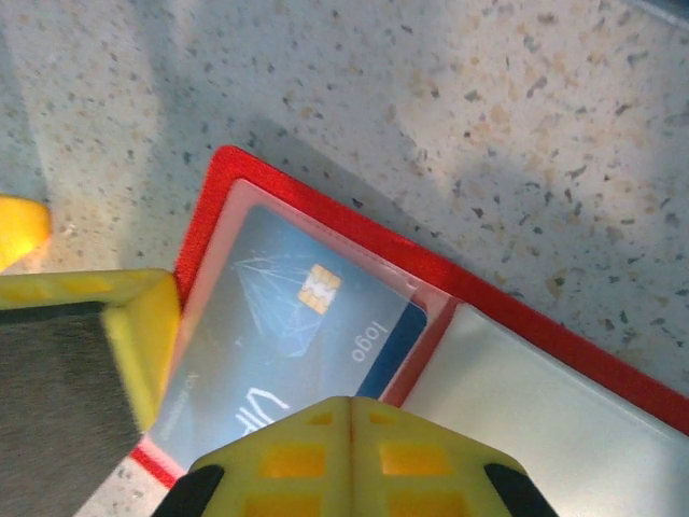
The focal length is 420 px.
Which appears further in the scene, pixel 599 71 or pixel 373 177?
pixel 373 177

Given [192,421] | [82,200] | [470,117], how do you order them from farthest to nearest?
1. [82,200]
2. [192,421]
3. [470,117]

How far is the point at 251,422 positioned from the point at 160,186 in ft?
0.275

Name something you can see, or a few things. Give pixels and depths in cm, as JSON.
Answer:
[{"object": "blue credit card", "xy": [290, 323], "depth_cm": 11.2}]

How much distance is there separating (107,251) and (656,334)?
17.1 centimetres

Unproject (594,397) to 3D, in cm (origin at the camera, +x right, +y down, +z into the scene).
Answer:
(4.9, 2.7, 8.2)

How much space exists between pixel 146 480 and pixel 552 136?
0.175 metres

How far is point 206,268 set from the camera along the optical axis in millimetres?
121

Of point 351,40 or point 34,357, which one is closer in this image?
point 34,357

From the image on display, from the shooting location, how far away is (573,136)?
88mm

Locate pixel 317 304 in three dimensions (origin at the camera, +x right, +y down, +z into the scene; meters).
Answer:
(-0.007, 0.011, 0.109)

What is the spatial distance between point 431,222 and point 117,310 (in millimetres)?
72

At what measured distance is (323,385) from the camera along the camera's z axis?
0.111 m

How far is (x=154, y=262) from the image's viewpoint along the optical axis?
148mm

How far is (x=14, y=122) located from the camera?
18.1 centimetres

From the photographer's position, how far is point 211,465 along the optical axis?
64mm

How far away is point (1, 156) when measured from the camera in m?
0.187

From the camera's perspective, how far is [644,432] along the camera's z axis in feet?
0.261
